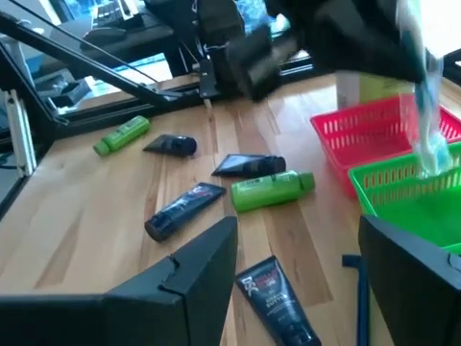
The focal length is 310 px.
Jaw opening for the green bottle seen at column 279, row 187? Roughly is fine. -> 3 cm.
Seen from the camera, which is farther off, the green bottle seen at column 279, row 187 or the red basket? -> The red basket.
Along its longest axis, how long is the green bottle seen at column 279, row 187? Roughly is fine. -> 10 cm.
